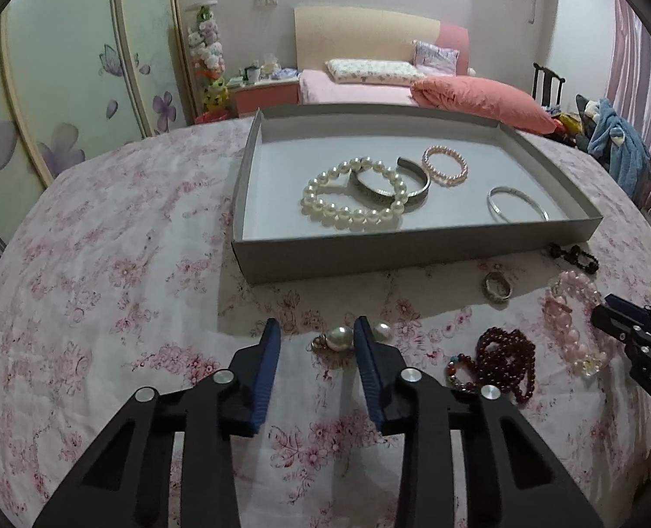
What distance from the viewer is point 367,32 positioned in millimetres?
1433

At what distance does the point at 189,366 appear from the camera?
0.380 ft

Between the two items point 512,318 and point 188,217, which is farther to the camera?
point 188,217

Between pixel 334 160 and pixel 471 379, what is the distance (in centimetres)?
20.6

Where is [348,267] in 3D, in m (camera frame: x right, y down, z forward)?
(0.012, 0.002, 0.146)

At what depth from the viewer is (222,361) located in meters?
0.119

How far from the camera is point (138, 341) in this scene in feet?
0.399

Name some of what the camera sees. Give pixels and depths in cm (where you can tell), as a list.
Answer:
- silver cuff [418, 189]: 20.6 cm
- bed [405, 89]: 139.5 cm
- thin silver bangle [515, 204]
- small pink bead bracelet [444, 167]
- grey tray [248, 184]
- pink floral cloth [100, 280]: 14.7 cm

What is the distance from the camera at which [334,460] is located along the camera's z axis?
91 mm

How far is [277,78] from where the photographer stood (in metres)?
1.514

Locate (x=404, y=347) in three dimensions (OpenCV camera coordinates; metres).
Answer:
(0.039, 0.042, 0.126)

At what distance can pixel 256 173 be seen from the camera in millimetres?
214

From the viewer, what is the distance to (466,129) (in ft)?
0.921

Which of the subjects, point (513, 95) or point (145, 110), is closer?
point (513, 95)

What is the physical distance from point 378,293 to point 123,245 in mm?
192

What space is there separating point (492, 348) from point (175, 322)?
173 mm

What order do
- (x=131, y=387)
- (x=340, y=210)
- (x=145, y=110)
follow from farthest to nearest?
(x=145, y=110) → (x=340, y=210) → (x=131, y=387)

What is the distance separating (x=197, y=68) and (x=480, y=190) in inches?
81.15
